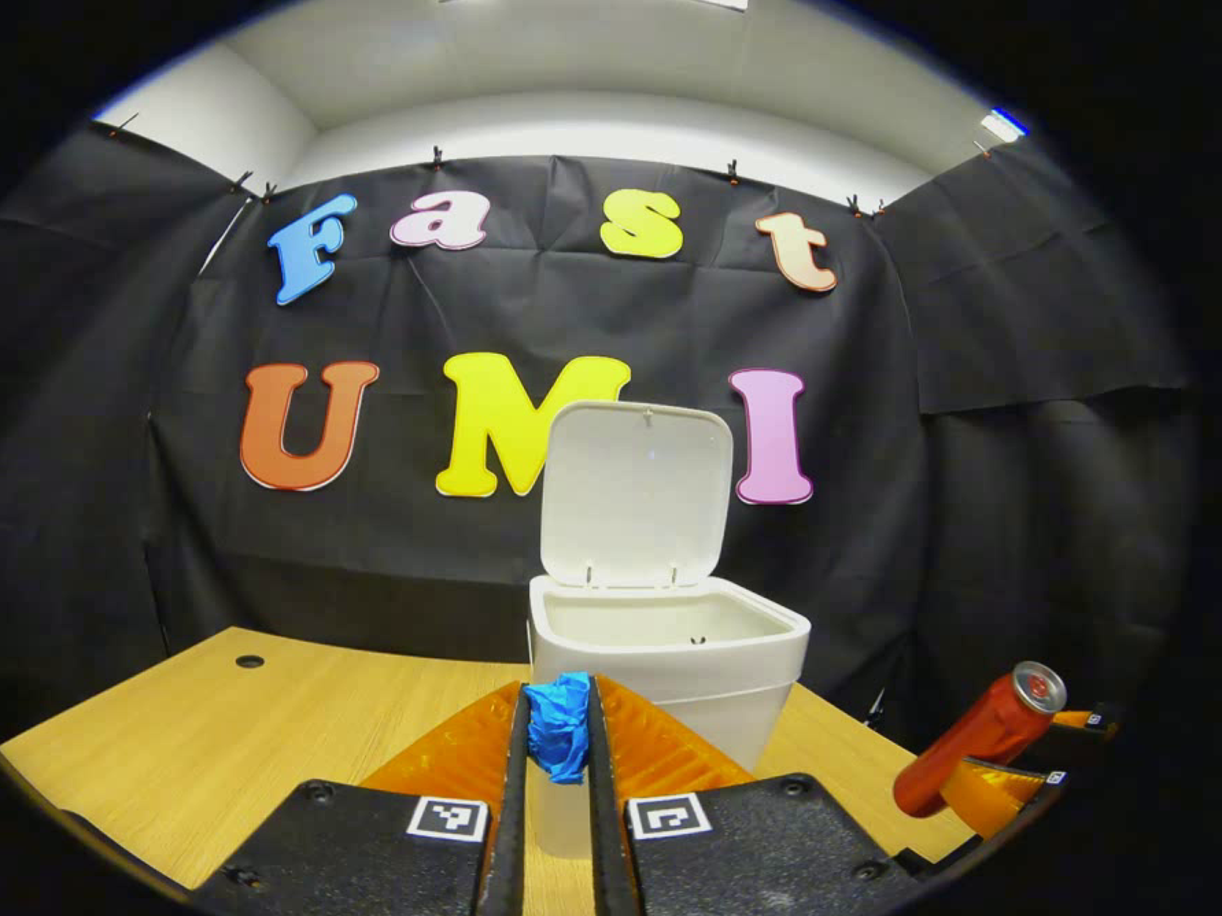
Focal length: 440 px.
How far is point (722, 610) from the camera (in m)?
0.374
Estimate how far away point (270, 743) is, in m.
0.364
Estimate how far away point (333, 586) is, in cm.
70.7
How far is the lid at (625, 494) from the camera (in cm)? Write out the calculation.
Real span ≈ 18.4 cm
Edge pixels: (541, 490), (728, 499)
Apparent span = √((728 − 541)² + (499 − 490)²) = 187 px
Distance from the camera = focal length × real span ÷ apparent span = 440 × 18.4 ÷ 187 = 43.3 cm
